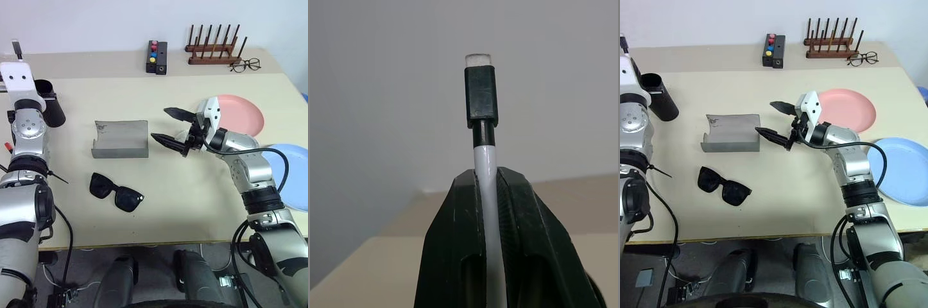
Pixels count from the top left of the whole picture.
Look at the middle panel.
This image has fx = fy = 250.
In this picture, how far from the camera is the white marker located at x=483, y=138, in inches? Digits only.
4
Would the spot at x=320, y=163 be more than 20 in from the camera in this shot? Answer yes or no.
Yes
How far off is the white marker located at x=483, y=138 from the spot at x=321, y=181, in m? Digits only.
0.79
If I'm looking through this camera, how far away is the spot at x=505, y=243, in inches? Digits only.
3
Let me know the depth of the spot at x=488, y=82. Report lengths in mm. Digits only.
107
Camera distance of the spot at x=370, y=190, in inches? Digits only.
29
